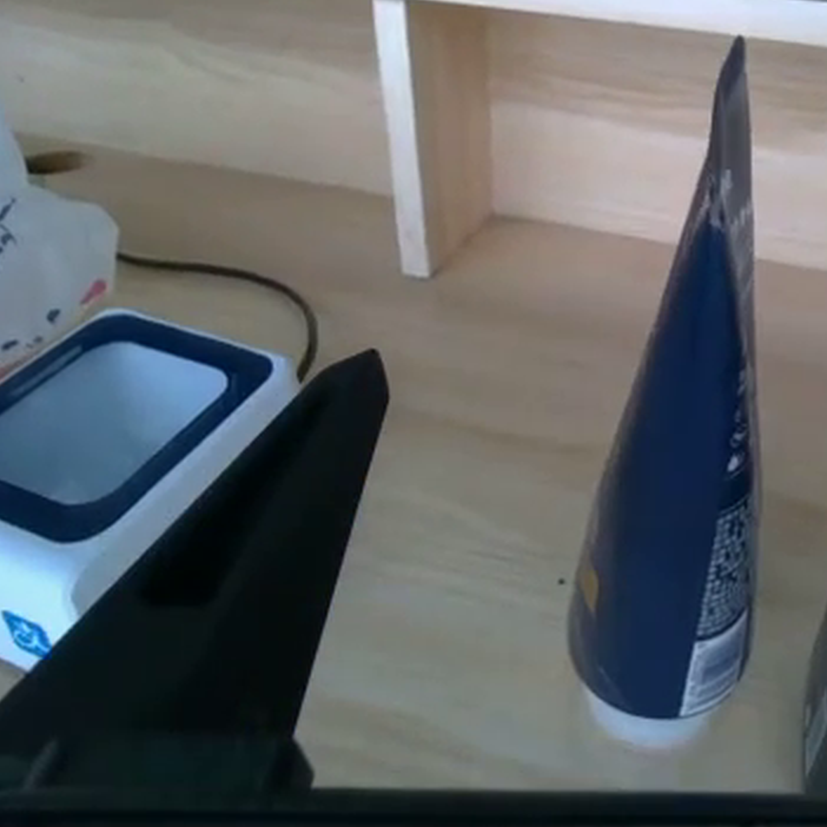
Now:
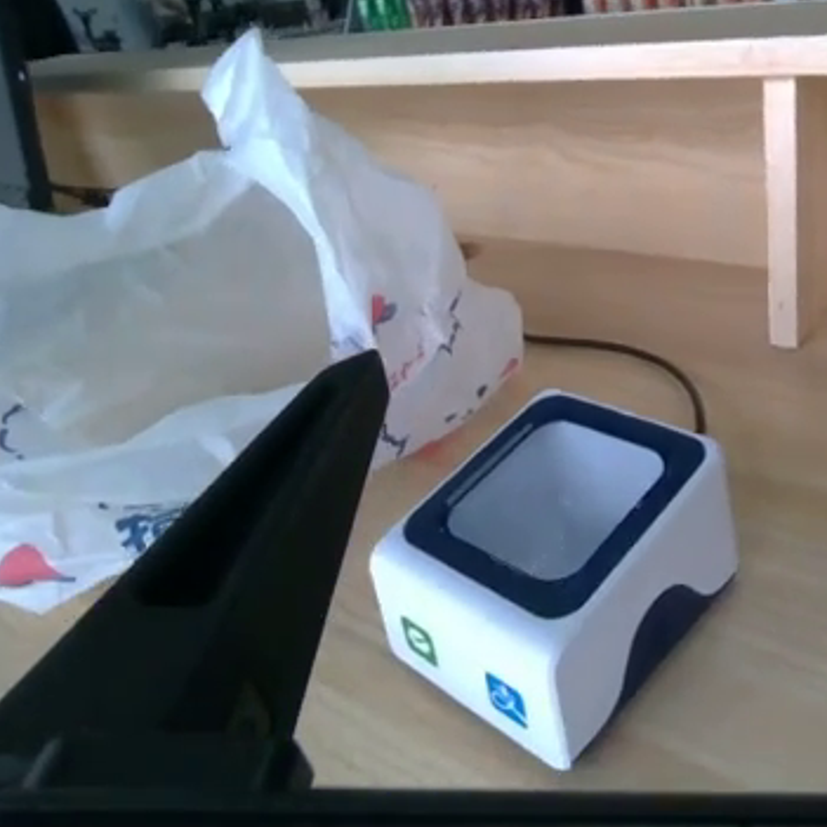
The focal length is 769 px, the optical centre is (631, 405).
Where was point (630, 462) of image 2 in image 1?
[194, 383]
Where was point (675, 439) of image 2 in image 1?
[242, 357]
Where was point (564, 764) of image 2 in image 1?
hidden
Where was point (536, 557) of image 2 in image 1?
[63, 483]
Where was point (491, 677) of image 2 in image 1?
[9, 615]
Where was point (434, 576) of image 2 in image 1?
out of view
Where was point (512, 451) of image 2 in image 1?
[50, 373]
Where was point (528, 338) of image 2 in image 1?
[126, 259]
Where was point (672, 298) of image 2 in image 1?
[307, 224]
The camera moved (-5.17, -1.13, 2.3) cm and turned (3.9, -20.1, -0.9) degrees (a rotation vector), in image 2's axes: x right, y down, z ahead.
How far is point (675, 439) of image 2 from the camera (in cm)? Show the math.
In image 1: (242, 357)
Lens distortion: small
With the camera's turn undone = (242, 357) rotated by (-3.9, 20.1, 0.9) degrees = (541, 409)
Shift in x = 541 - 675 = -134 px
Pixels from centre = 541 - 631 = -90 px
Depth = (focal length * move right - pixels from centre * move ahead) / shift = (769 * (-5.17) - (-90) * 2.3) / (-134) = (-3975.73 - (-207)) / (-134) = -3768.73 / (-134) = 28.1 cm
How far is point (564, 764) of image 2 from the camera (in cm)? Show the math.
In image 1: hidden, so can't triangulate
Estimated depth: about 24.5 cm
